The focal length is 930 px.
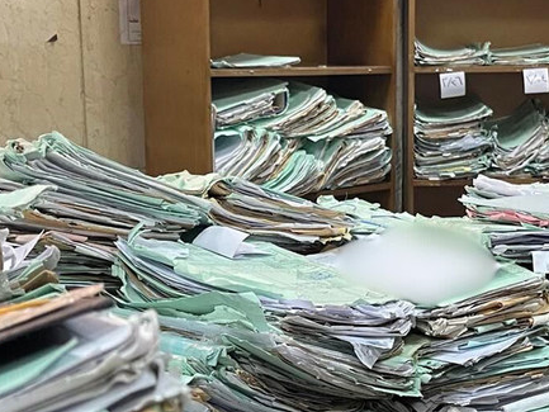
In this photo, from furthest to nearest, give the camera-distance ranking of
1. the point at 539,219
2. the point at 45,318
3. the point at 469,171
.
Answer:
the point at 469,171
the point at 539,219
the point at 45,318

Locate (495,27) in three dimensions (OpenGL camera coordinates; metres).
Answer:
(0.89, 0.72, -3.68)

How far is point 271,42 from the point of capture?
331cm

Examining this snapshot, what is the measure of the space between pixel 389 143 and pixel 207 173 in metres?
0.74

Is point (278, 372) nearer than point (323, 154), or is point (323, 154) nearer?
point (278, 372)

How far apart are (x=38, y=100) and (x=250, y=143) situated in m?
0.66

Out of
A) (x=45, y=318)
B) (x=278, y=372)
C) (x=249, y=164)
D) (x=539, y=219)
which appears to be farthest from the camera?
(x=249, y=164)

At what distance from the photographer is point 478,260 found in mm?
1540

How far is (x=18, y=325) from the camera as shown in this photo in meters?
0.53

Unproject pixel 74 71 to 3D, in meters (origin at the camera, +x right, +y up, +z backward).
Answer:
(-0.62, 0.42, -2.95)

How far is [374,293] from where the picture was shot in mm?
1363

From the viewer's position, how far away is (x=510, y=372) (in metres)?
1.41

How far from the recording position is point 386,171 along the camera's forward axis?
317 centimetres

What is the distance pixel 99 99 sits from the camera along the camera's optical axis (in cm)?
301

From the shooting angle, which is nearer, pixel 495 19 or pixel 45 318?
pixel 45 318

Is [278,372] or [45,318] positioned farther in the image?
[278,372]

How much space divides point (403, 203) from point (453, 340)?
198 cm

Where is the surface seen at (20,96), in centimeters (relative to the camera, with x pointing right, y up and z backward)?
(-76, 33, -288)

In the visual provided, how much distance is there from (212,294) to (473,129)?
221cm

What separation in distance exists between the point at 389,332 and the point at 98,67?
1.94 m

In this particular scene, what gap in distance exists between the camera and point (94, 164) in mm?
1594

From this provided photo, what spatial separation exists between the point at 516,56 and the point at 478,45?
153 mm

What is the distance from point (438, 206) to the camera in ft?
11.7
